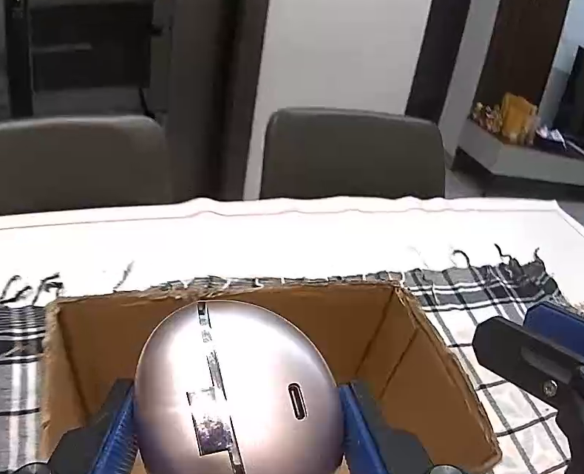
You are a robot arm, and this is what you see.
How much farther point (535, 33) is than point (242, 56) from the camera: 4 feet.
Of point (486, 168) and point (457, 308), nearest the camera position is point (457, 308).
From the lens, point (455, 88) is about 9 feet away.
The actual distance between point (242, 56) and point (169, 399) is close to 5 feet.
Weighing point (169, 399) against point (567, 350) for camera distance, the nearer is point (169, 399).
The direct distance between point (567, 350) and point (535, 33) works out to 10 feet.
